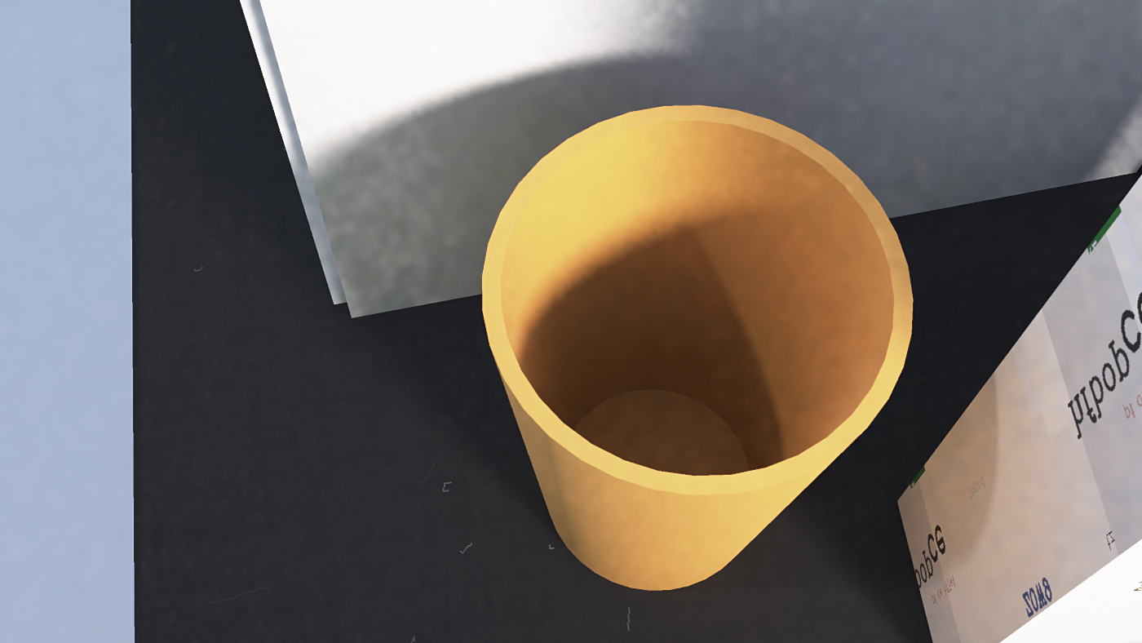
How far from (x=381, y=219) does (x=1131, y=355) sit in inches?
6.07

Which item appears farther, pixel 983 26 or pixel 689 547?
pixel 983 26

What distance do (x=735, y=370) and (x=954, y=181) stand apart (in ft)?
0.255

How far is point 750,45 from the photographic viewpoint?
0.877 ft

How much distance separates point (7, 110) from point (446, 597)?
1019mm

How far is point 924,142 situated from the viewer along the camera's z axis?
0.317 metres

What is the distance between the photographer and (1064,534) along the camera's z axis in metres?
0.229

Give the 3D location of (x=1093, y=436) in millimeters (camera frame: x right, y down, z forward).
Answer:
(77, 17, 214)

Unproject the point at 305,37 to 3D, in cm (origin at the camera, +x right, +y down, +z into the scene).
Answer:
(-4.4, -4.7, 23.7)

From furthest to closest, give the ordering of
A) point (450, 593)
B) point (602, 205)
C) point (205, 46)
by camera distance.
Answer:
1. point (205, 46)
2. point (450, 593)
3. point (602, 205)

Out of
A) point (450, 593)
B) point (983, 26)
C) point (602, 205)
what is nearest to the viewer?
point (602, 205)

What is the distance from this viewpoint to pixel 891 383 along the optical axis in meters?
0.223

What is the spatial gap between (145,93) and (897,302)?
212 mm

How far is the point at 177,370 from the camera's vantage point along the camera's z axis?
329 mm

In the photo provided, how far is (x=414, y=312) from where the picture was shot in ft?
1.103

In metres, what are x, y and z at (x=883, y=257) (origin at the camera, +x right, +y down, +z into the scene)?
(0.050, -0.010, 0.233)

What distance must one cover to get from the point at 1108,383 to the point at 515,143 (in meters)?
0.123

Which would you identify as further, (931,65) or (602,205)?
(931,65)

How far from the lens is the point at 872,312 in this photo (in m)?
0.239

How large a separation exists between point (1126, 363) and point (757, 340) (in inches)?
3.85

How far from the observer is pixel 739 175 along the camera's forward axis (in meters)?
0.252

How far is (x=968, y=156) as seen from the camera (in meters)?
0.328
